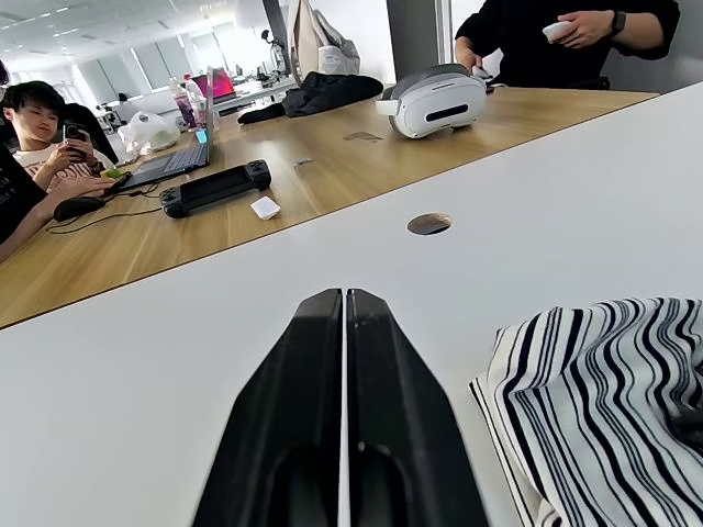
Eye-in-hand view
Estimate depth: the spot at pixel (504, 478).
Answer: Around 6 inches.
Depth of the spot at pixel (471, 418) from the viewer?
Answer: Around 7 inches.
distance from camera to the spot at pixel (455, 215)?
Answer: Around 16 inches.
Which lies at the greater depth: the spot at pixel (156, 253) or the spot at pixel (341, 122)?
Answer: The spot at pixel (341, 122).
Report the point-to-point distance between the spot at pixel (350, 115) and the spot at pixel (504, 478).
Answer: Around 44 inches.
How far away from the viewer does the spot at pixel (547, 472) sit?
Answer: Around 6 inches.
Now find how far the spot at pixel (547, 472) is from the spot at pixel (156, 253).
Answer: Around 22 inches.
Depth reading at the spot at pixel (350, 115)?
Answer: Around 42 inches.
